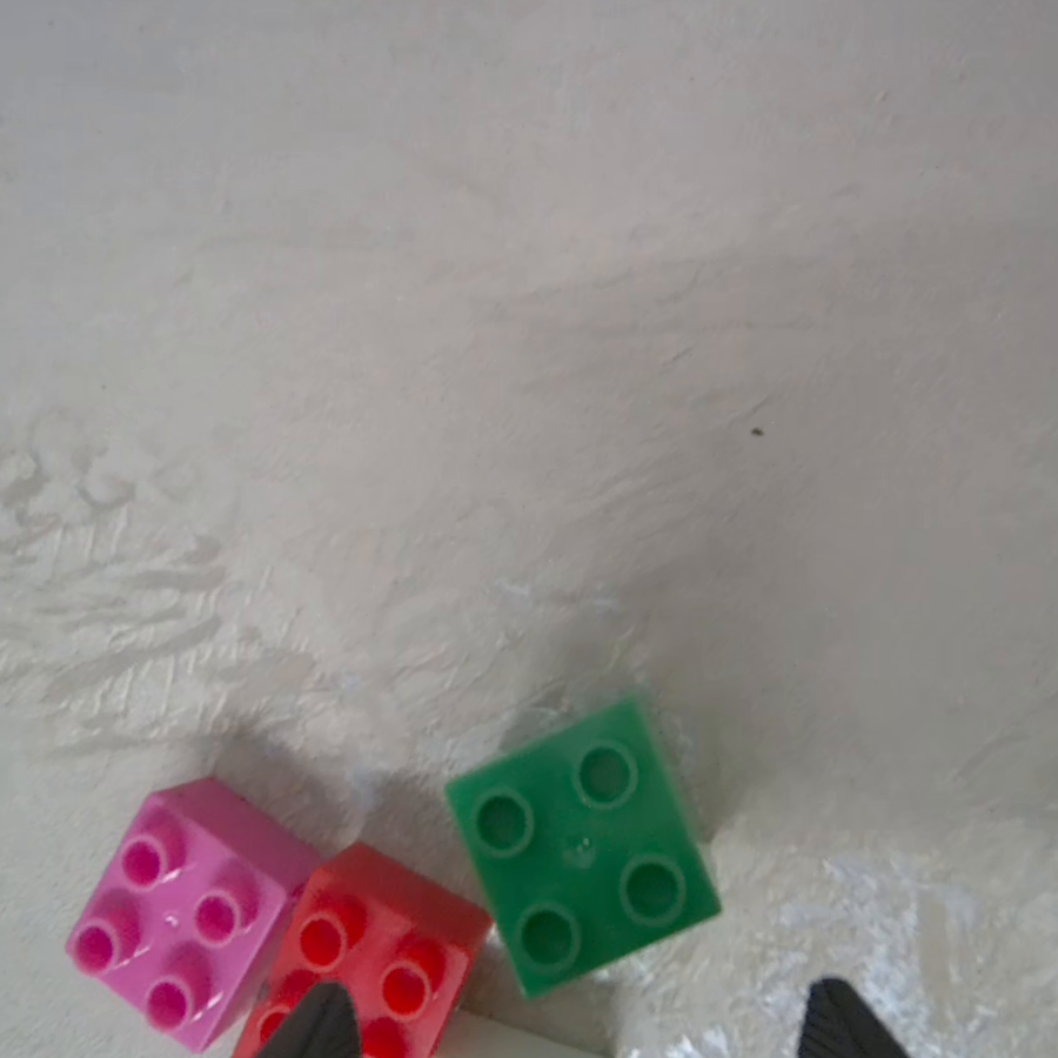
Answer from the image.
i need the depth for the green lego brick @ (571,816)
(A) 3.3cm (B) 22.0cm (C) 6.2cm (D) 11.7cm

(D)

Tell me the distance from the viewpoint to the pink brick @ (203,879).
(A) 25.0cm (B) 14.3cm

(B)

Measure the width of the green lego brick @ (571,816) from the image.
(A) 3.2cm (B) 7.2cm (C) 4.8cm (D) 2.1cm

(A)

